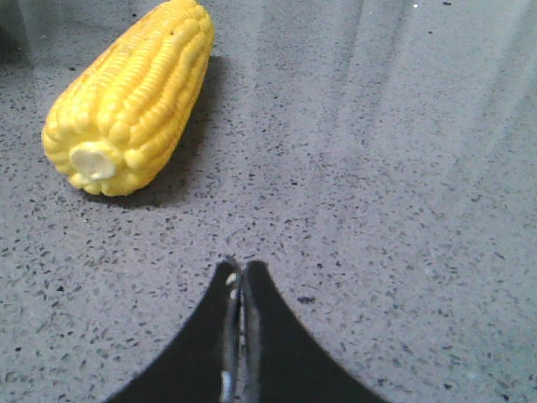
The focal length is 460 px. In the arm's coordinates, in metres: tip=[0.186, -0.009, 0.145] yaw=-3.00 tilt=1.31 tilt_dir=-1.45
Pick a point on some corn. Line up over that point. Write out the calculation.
Corn: pixel (131, 95)
Where the gripper would land: (237, 375)
Offset right in the picture ≈ -0.043 m
Offset up in the picture ≈ 0.087 m
Picture right, in the arm's axes = (cos(yaw), sin(yaw)) = (cos(-3.00), sin(-3.00)) = (-0.990, -0.141)
Picture up, in the arm's axes = (-sin(yaw), cos(yaw)) = (0.141, -0.990)
Move = offset right × picture right + offset up × picture up = -0.043 × (-0.990, -0.141) + 0.087 × (0.141, -0.990) = (0.055, -0.080) m
New position = tip + move = (0.186, -0.009) + (0.055, -0.080) = (0.241, -0.089) m
Length of the move = √(0.055² + (-0.080)²) = 0.097 m
Lined up to begin with (within 0.02 m)? 0.097 ≥ 0.02, so no
